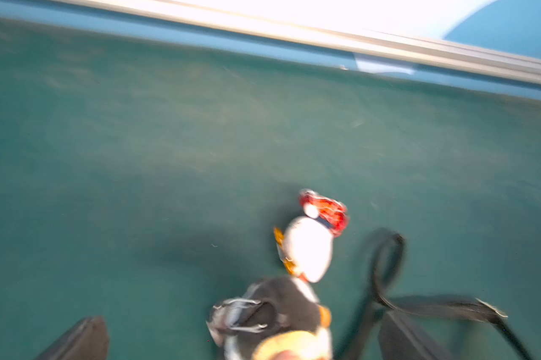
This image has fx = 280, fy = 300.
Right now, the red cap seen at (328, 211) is 21.1 cm from the gripper tips.
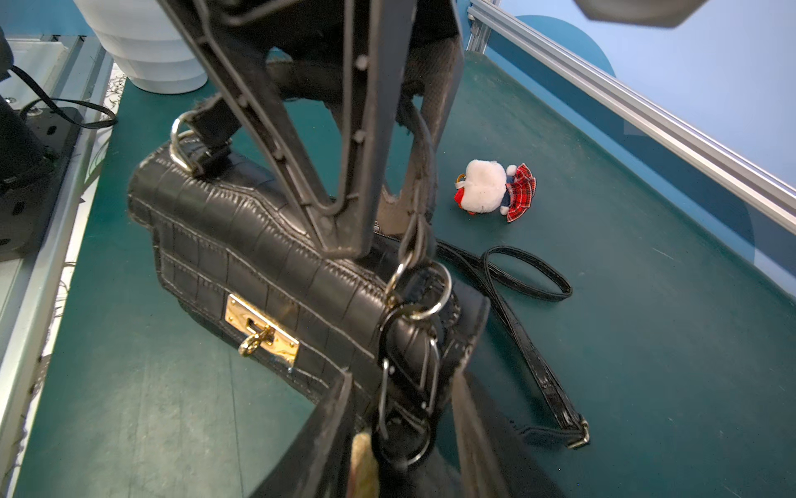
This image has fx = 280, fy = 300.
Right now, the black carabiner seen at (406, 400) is 1.8 cm from the gripper tips.
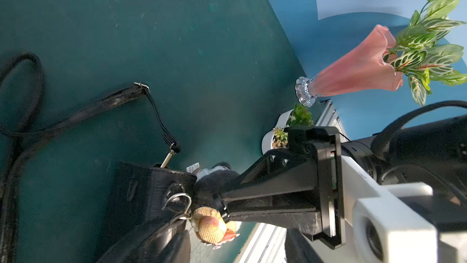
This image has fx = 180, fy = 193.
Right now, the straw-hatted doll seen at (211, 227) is 6.6 cm from the gripper tips.
